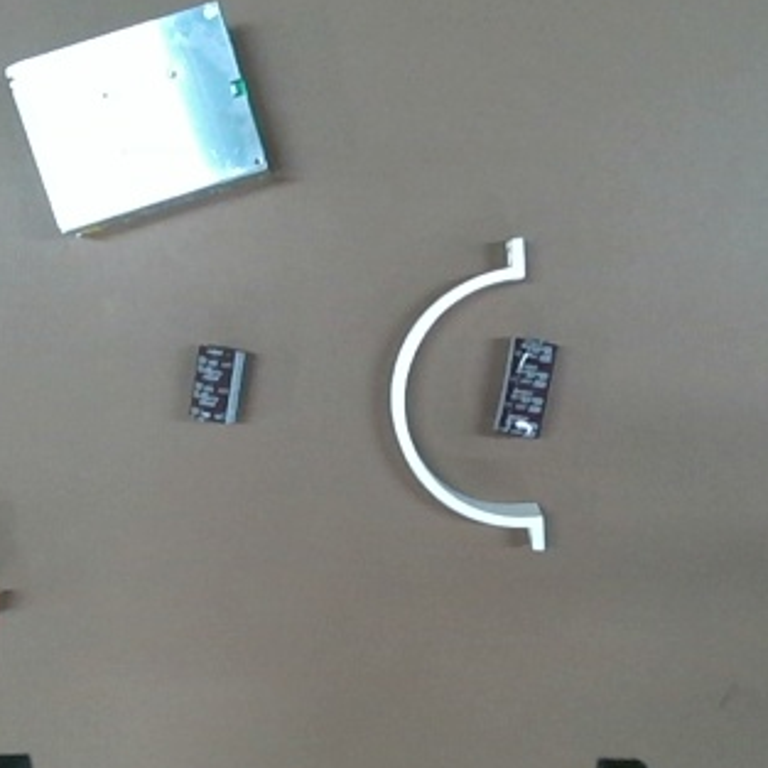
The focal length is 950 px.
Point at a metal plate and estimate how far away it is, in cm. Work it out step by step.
Position in the image: (138, 121)
Edge pixels: (32, 154), (247, 84)
Span in pixels = sqrt((247 - 32)^2 + (154 - 84)^2) = 226 px
Actual span ≈ 13.3 cm
Distance = focal length * actual span / span in pixels = 950 * 13.3 / 226 = 55.9 cm
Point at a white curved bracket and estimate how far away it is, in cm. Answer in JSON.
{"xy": [526, 516], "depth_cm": 61.8}
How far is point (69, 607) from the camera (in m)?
0.642
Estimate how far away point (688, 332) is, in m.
0.623
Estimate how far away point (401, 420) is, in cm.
60.5
